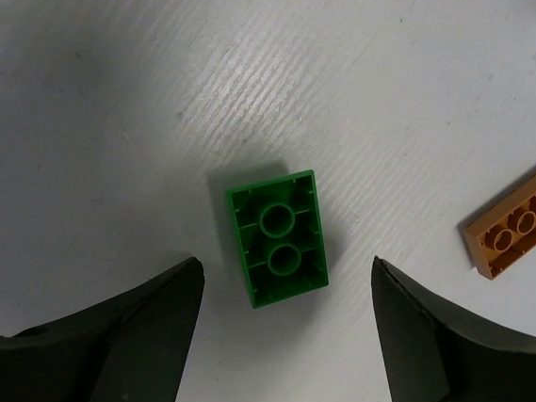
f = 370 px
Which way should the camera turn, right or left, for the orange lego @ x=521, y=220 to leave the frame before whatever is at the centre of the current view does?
left
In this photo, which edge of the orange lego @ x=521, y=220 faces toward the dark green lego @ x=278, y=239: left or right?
left
